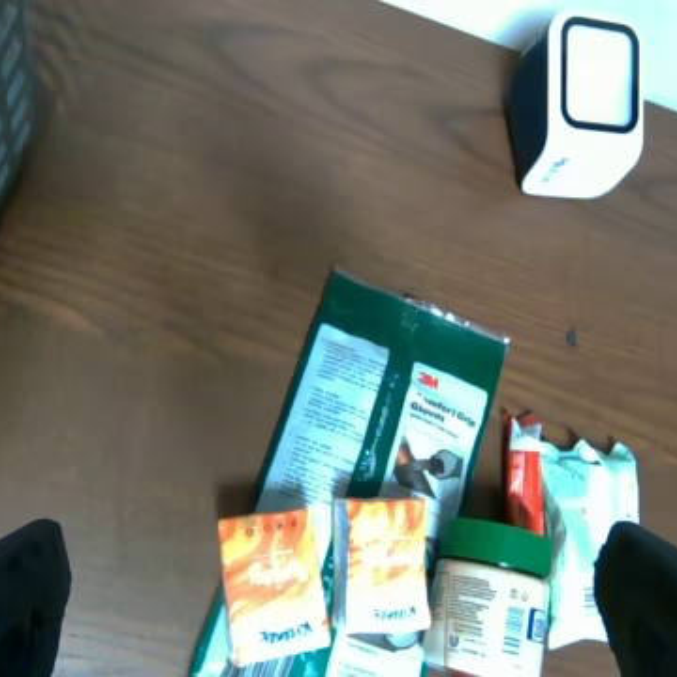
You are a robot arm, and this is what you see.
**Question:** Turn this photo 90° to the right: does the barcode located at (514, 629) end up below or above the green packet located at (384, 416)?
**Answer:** Below.

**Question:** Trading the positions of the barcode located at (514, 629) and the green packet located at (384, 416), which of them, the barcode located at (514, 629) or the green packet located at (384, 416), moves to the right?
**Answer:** The green packet.

